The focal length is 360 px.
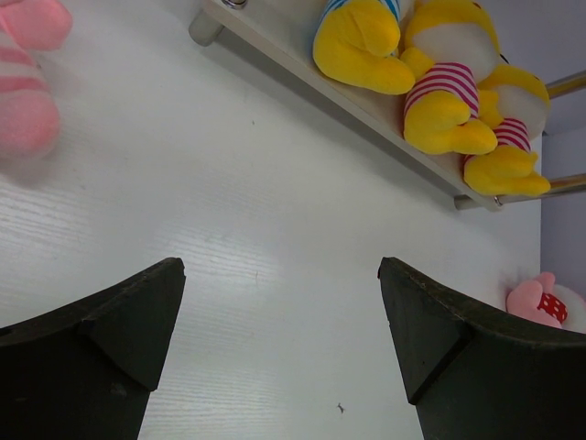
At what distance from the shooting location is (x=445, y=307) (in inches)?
3.54

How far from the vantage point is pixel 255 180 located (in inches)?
14.20

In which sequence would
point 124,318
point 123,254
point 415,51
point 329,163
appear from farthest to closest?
1. point 329,163
2. point 415,51
3. point 123,254
4. point 124,318

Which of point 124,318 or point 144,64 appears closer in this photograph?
point 124,318

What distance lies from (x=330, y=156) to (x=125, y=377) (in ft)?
1.185

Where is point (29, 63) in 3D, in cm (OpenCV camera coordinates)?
(-16.2, -9.8, 21.6)

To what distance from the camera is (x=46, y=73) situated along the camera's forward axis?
261 mm

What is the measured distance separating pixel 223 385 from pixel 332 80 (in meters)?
0.302

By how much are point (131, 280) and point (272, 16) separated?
0.285 meters

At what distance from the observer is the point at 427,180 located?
54.0 cm

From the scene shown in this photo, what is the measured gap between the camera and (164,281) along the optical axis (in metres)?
0.129

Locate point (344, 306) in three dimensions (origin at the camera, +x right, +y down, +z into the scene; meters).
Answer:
(0.057, 0.094, 0.415)

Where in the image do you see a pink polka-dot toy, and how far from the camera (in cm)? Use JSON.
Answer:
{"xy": [542, 302], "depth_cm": 60.3}

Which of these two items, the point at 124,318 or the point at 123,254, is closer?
the point at 124,318

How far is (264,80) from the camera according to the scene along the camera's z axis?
1.245ft

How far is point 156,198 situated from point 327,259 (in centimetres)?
19.6

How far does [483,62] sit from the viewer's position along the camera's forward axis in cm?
38.7

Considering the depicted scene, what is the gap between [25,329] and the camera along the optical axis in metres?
0.077
